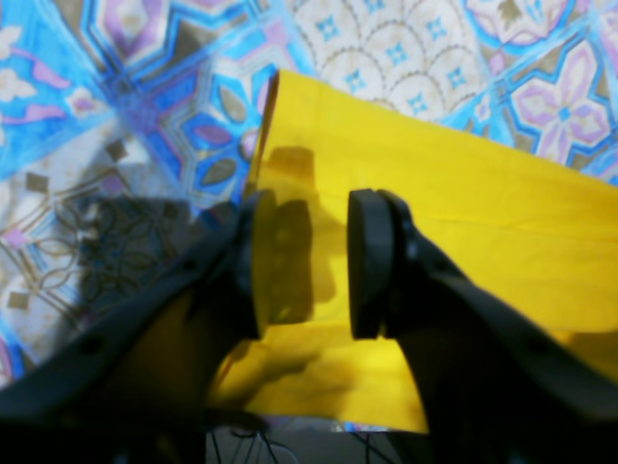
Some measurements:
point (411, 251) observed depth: 9 cm
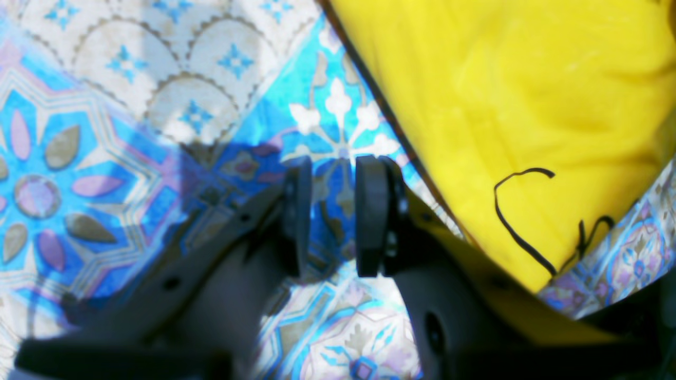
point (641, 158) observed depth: 17 cm
